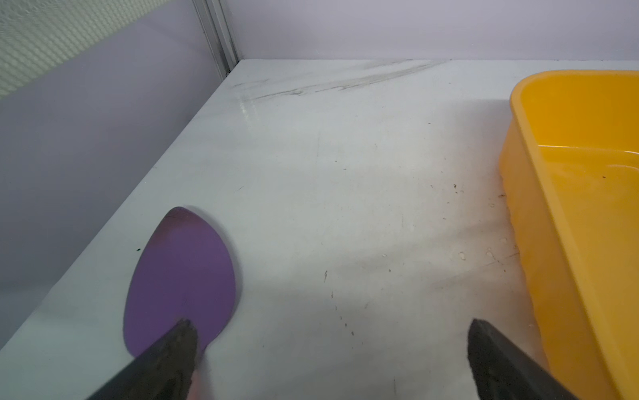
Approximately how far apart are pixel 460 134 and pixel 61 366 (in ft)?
1.130

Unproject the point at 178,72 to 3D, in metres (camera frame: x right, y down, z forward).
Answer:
(-0.187, -0.160, 0.365)

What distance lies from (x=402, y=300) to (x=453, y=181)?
0.108 meters

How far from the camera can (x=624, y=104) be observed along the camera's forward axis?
19.1 cm

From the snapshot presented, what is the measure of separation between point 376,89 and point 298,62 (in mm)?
141

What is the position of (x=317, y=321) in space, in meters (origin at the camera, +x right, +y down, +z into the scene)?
(-0.001, 0.071, 0.175)

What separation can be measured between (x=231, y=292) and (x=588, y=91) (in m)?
0.300

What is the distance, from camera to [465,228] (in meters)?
0.196

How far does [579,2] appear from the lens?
0.975 ft

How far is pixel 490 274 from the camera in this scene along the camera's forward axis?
174mm

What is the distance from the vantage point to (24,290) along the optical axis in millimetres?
234

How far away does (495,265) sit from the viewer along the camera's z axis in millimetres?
176

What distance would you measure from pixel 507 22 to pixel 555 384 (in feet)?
1.372

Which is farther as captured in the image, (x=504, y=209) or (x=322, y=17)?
(x=322, y=17)

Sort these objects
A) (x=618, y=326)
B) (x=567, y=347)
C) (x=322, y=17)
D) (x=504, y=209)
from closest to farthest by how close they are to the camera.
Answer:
(x=567, y=347) → (x=618, y=326) → (x=504, y=209) → (x=322, y=17)

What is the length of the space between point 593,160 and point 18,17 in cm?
36.1

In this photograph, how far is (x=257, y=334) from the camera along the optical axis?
0.176 meters

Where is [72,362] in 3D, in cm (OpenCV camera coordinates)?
(-15.2, 9.4, 18.3)

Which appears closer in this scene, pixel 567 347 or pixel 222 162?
pixel 567 347

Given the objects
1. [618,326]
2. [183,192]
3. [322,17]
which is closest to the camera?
[618,326]

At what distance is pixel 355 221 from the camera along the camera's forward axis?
0.704 feet

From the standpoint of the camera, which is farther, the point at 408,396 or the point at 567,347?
the point at 408,396

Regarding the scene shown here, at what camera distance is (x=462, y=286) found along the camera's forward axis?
172 millimetres
